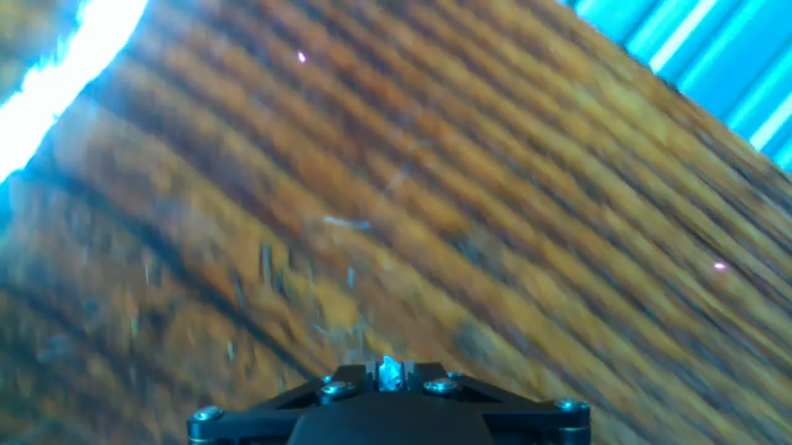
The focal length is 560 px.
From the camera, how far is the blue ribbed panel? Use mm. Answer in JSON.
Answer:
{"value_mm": 333}
